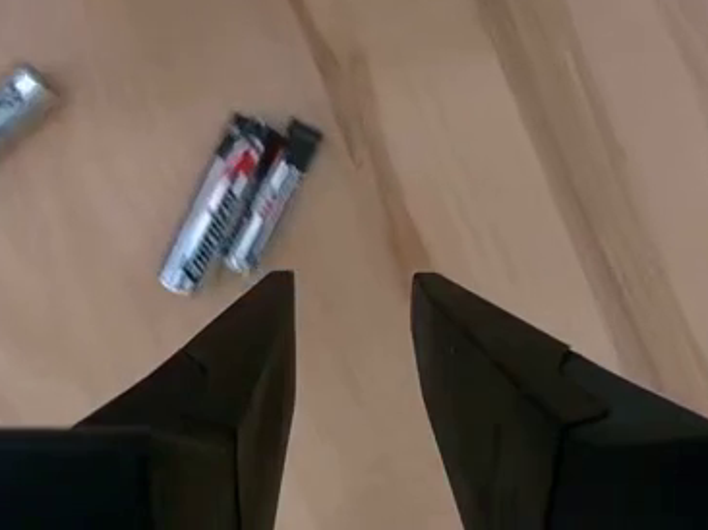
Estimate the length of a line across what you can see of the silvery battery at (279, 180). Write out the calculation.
True size ≈ 4.3 cm
Opposite edges: (235, 269), (307, 126)
Size in the image = √((307 - 235)² + (269 - 126)²) = 160 px
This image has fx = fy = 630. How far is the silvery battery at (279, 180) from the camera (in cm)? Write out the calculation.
Depth = focal length · true size / size in the image = 630 · 4.3 / 160 = 16.9 cm
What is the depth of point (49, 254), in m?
0.176
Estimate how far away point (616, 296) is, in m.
0.169
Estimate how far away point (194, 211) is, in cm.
16.9
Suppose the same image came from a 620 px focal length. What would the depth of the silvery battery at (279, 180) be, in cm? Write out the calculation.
Depth = focal length · true size / size in the image = 620 · 4.3 / 160 = 16.7 cm
